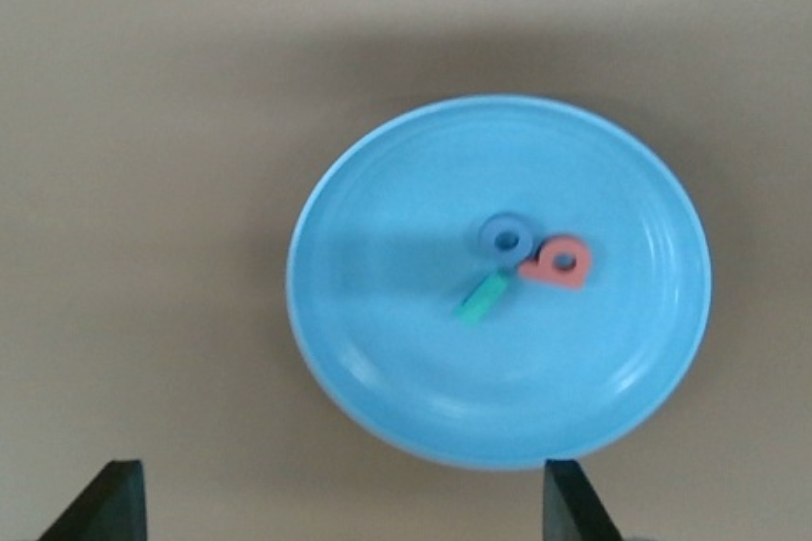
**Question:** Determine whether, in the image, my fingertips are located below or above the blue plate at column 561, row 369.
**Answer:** below

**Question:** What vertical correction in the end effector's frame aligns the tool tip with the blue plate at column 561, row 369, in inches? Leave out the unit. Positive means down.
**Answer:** +1.2

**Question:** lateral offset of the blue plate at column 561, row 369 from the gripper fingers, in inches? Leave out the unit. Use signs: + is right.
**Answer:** +3.9

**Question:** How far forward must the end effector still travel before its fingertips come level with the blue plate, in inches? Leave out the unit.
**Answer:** 7.2

